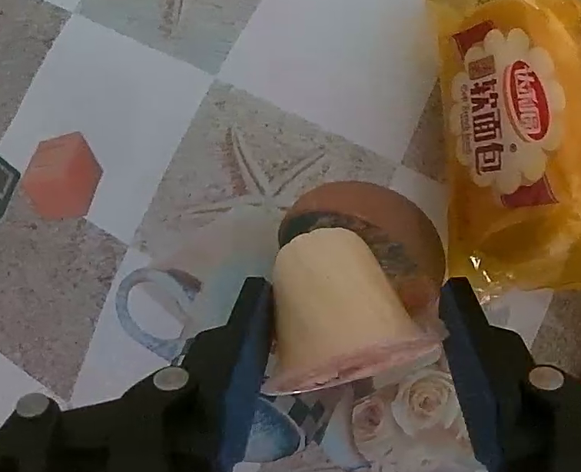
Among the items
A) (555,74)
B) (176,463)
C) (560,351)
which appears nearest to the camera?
(176,463)

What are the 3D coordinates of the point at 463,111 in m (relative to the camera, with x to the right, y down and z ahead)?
(0.045, -0.032, 0.115)

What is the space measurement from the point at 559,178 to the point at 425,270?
2.16 inches

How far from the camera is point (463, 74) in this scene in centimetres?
11.4

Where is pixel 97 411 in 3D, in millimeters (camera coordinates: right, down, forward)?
(-37, 34, 81)

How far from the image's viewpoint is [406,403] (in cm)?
13.9

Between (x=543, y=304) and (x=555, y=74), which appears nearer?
(x=555, y=74)

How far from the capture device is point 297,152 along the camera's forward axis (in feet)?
0.473

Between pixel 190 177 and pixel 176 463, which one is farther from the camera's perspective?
pixel 190 177

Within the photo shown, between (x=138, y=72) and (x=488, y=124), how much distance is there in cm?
11.2

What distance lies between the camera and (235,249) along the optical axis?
0.143 m

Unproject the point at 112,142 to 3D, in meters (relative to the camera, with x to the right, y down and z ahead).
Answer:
(-0.059, -0.029, 0.146)

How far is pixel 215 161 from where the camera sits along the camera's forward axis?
145mm

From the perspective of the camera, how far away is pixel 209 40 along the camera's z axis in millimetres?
147

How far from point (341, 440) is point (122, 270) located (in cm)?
8.6

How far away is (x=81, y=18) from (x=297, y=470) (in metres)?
0.173

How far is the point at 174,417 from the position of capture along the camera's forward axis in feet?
0.259

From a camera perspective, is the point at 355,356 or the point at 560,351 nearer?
the point at 355,356

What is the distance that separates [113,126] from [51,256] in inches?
1.91

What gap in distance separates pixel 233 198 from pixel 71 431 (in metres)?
0.087

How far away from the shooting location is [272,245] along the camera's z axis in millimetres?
143

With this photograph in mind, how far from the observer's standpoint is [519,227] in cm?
10.5

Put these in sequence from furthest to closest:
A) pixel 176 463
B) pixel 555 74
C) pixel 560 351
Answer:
pixel 560 351 → pixel 555 74 → pixel 176 463
